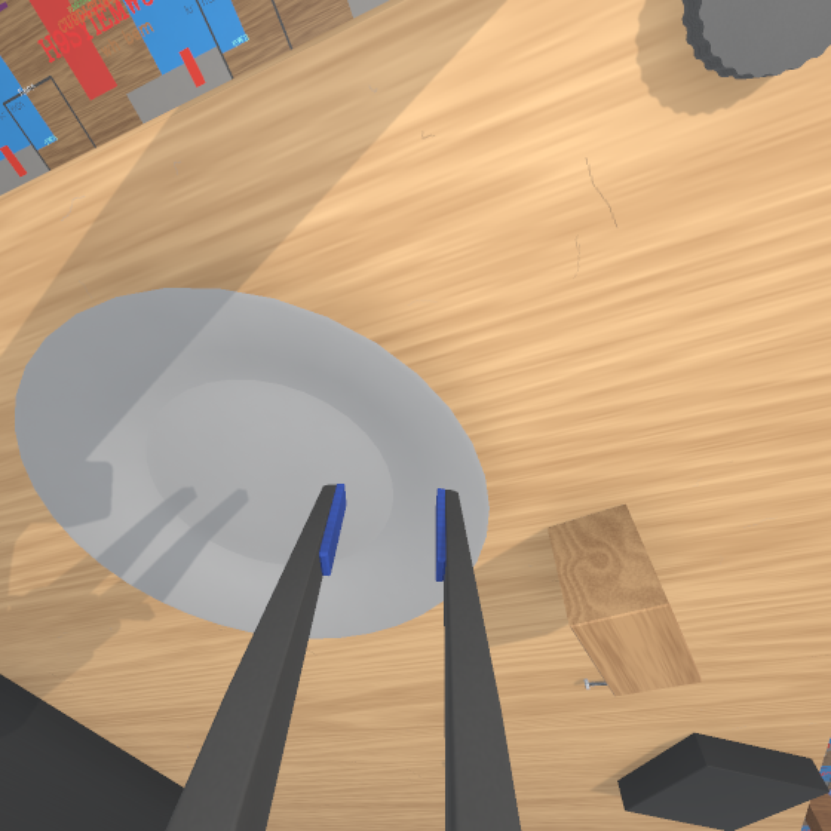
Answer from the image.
Query: distance gripper fingertips→the point at (388, 117)? A rough figure will do. Spell it out.
Result: one hundred thirty-three millimetres
Query: Must the jaws be moved left so they line up with the block seen at (619, 604)?
Result: no
Query: Give the distance from the end effector fingertips to the plate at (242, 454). A rough figure will do. Spell it out.
Result: one hundred sixty millimetres
Query: how far left-right is the point at (322, 333) relative to the hand
A rough figure will do. Spell it out.
Result: thirty-five millimetres to the left
Query: left or right to line up w/ the point at (622, 128)?
Result: right
